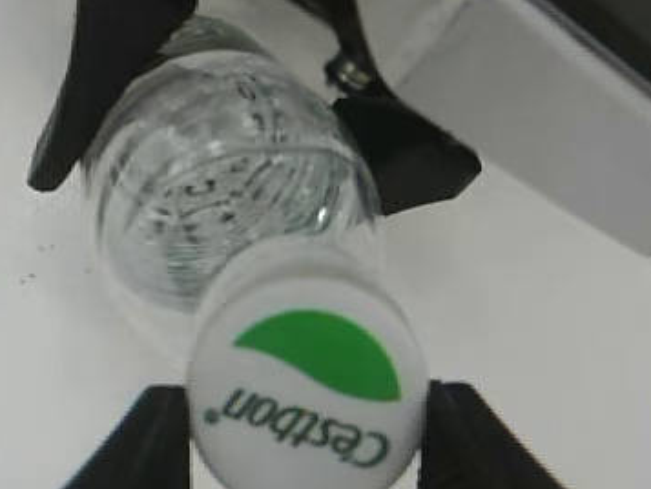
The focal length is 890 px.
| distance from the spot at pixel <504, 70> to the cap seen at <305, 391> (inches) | 2.0 |
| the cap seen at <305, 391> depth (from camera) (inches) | 4.4 |
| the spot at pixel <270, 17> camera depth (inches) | 11.0 |
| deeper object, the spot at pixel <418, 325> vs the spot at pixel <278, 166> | spot at pixel <418, 325> |
